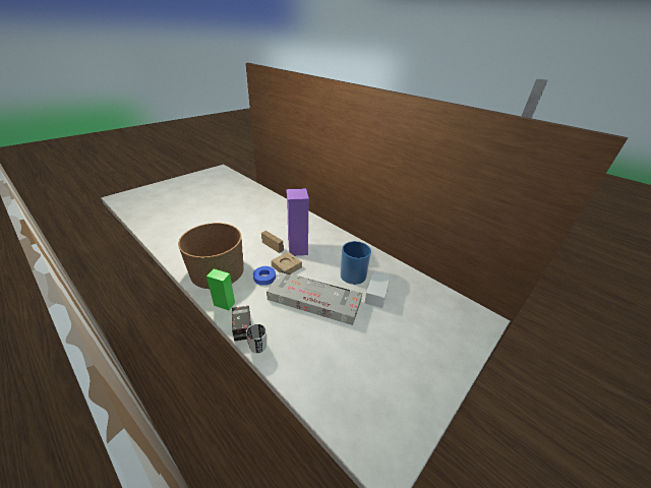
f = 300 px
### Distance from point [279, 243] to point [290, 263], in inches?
3.8in

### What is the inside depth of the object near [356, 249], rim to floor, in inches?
3.9in

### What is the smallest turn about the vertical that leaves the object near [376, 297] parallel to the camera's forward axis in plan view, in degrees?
17 deg

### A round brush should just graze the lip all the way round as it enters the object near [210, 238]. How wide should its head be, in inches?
6.6in

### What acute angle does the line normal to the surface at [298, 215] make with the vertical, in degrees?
90 deg

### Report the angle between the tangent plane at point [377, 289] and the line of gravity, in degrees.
89 deg

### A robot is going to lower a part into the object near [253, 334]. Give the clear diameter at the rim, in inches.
1.7in

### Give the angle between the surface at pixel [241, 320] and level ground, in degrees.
0 deg

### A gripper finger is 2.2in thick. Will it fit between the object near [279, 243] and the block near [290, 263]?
no

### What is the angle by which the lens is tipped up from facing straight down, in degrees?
54 deg

